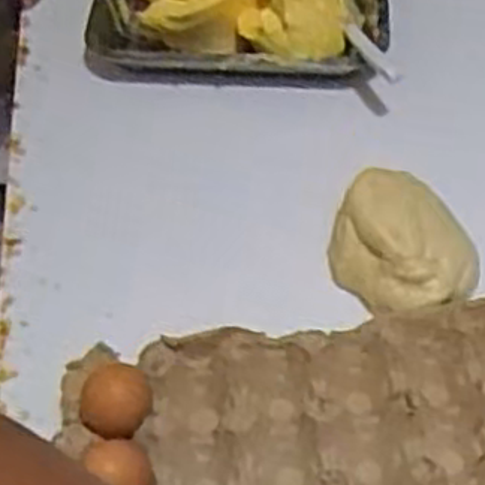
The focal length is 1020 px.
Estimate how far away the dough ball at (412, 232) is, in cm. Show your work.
Opposite edges: (326, 254), (478, 254)
Real size ≈ 11.0 cm
Apparent size = 478 - 326 = 152 px
Depth = focal length * real size / apparent size = 1020 * 11.0 / 152 = 73.8 cm
